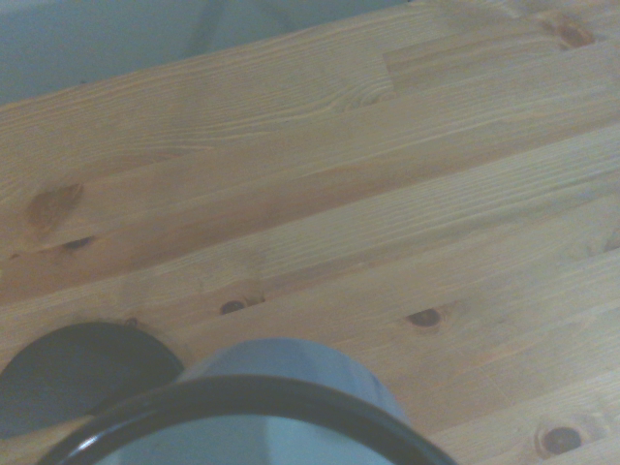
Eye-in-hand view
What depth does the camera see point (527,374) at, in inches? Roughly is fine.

approx. 19 in

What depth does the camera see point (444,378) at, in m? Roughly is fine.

approx. 0.47 m

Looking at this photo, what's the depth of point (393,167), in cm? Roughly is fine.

approx. 51 cm

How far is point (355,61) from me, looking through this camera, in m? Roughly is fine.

approx. 0.53 m

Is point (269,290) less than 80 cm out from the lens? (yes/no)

yes

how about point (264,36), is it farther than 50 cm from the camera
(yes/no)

yes

